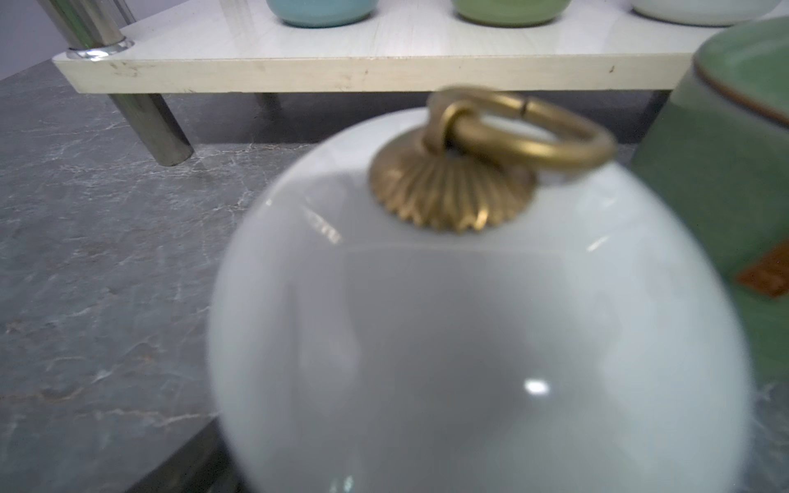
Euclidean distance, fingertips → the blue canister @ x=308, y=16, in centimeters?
19.5 cm

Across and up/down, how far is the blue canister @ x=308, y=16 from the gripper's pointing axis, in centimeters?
5.3 cm left; 12.6 cm up

